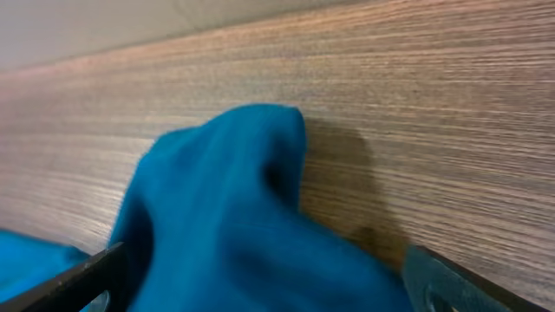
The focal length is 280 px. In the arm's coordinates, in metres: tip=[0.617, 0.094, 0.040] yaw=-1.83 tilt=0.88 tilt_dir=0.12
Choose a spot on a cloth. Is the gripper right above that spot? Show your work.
Cloth: at (231, 254)
Where the gripper would land: (305, 259)
Gap right in the image ≈ -0.036 m
Gap up in the image ≈ 0.003 m
Image right, in the arm's axes = (cos(yaw), sin(yaw)) = (cos(-1.83), sin(-1.83)) = (-0.256, -0.967)
Image up, in the arm's axes = (-sin(yaw), cos(yaw)) = (0.967, -0.256)
Move = gap right * image right + gap up * image up = -0.036 * (-0.256, -0.967) + 0.003 * (0.967, -0.256) = (0.012, 0.034) m
Target = tip + move = (0.617, 0.094) + (0.012, 0.034) = (0.629, 0.128) m
Length of the move = sqrt(0.012^2 + 0.034^2) = 0.036 m
Lined up (within 0.02 m)? 0.036 >= 0.02, so no
